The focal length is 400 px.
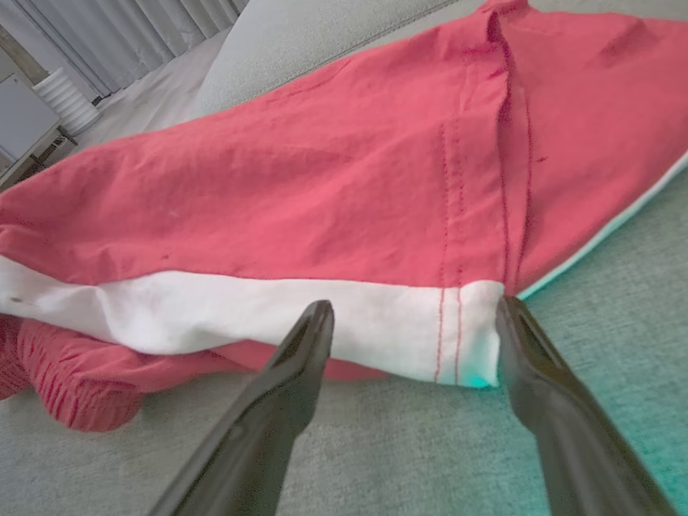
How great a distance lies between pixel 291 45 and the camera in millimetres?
557

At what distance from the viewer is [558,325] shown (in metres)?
0.103

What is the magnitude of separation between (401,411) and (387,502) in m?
0.023

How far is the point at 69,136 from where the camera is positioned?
2994mm

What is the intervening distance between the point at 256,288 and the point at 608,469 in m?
0.105

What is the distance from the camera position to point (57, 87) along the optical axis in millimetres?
2993

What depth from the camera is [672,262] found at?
98 mm

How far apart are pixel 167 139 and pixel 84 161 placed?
3.5cm

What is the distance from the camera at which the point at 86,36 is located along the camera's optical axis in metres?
3.483

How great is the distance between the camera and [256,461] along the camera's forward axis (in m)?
0.067

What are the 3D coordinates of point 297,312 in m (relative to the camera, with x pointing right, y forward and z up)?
(-0.013, 0.120, -0.016)

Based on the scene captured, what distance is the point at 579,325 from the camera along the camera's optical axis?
10.1cm

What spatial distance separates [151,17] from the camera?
3.406m

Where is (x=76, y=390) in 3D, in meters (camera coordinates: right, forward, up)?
(-0.084, 0.138, -0.042)

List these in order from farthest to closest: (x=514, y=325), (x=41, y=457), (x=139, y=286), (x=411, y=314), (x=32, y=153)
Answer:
1. (x=32, y=153)
2. (x=41, y=457)
3. (x=139, y=286)
4. (x=411, y=314)
5. (x=514, y=325)

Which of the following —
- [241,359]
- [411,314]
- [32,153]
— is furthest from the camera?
[32,153]

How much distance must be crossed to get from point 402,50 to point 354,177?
78 millimetres

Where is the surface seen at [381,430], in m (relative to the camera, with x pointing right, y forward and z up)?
(0.010, 0.111, -0.049)

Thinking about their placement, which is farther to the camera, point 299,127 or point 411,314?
point 299,127

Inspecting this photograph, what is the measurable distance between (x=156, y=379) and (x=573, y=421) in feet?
0.409

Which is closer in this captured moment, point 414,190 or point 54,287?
point 414,190

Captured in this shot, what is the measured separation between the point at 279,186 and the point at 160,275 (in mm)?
53

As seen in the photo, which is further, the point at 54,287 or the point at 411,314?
the point at 54,287
